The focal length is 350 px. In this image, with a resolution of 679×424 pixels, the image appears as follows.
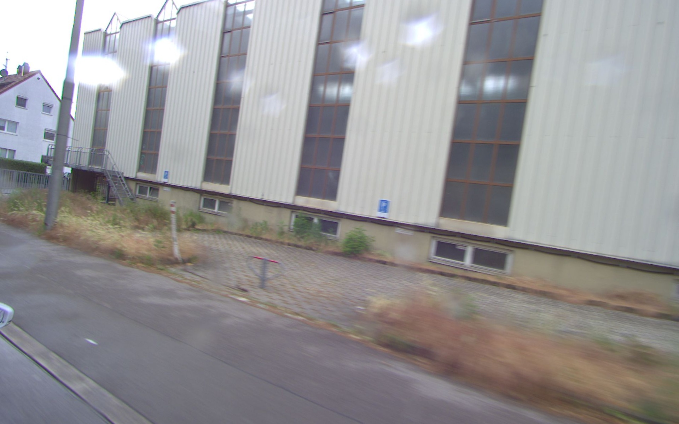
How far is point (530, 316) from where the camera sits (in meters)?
6.37

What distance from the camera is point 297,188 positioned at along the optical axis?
14062 mm

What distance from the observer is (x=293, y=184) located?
14061 millimetres

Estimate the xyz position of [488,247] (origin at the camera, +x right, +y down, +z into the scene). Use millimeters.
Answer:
(4407, 743, 10420)

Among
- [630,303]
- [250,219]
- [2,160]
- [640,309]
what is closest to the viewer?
[640,309]

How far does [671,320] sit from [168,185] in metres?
20.1

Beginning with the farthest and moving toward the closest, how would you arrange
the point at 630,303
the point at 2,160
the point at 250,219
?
the point at 2,160 > the point at 250,219 > the point at 630,303

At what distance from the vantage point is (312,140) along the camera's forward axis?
13807mm

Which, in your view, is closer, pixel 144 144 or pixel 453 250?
pixel 453 250

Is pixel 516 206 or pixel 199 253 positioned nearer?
pixel 199 253

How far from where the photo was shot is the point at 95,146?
74.7 feet

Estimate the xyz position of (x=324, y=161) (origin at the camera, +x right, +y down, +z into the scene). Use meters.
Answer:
(-0.63, -2.23, 13.43)

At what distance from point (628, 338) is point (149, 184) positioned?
21.1m

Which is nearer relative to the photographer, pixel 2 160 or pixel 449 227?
pixel 449 227

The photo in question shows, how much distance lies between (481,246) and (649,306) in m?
3.97

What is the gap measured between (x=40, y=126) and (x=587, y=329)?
50.8 metres

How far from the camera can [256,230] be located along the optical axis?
1445 cm

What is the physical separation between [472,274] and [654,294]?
13.5 ft

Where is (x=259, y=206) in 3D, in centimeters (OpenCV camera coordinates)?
(-356, -63, 1517)

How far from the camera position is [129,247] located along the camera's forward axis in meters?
6.96

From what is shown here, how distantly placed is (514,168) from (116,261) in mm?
10134

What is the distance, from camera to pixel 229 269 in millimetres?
7459

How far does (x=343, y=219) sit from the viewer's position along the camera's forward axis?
42.3 ft
